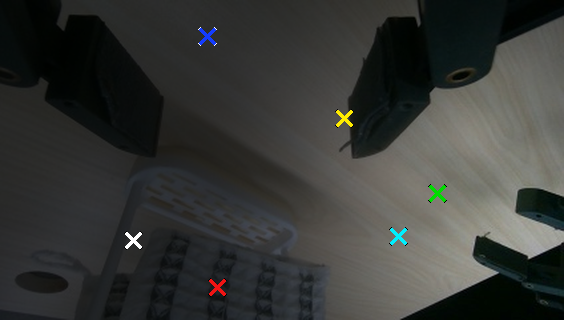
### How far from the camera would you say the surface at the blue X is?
18.0 centimeters

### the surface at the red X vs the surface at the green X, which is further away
the surface at the green X

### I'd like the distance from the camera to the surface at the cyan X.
35.5 centimeters

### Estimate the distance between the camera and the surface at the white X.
29.6 centimeters

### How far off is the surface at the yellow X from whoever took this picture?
23.3 centimeters

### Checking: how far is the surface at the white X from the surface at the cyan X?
30.2 centimeters

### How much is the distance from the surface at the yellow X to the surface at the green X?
15.7 centimeters

